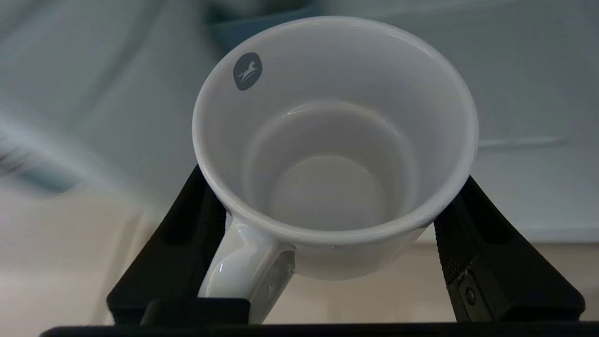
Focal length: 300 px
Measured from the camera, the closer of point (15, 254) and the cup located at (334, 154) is the cup located at (334, 154).
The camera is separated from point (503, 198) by 19.7 cm.
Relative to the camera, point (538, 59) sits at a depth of 23.4 cm.
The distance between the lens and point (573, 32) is 23.5 cm.
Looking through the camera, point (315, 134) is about 13.1 cm away.
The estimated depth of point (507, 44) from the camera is 24.6 cm.
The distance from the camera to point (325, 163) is 13.4 cm.
